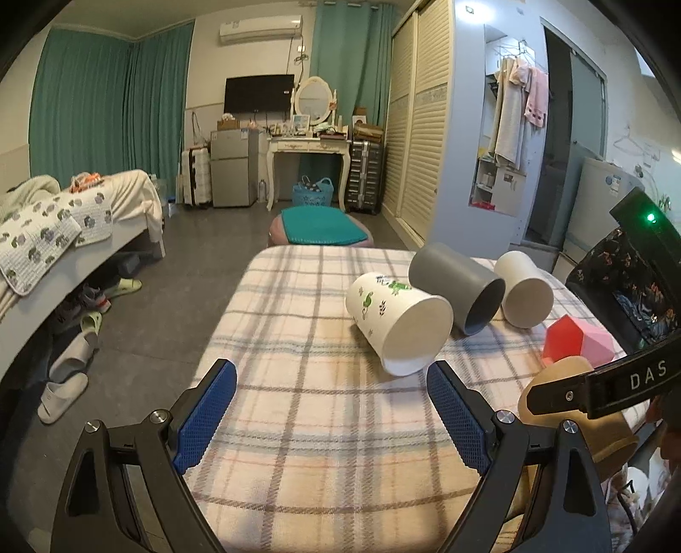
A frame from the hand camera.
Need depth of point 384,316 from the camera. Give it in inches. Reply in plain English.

Looking through the camera, point 384,316 is about 7.4 inches away.

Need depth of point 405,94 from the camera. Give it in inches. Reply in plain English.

Looking through the camera, point 405,94 is about 65.5 inches away.

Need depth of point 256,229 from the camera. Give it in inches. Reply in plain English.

Looking through the camera, point 256,229 is about 75.7 inches away.

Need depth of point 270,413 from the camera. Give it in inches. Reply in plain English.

Looking through the camera, point 270,413 is about 6.6 inches away.

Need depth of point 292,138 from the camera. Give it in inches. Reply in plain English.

Looking through the camera, point 292,138 is about 81.0 inches away.

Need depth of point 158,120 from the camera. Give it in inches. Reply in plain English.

Looking through the camera, point 158,120 is about 84.3 inches away.

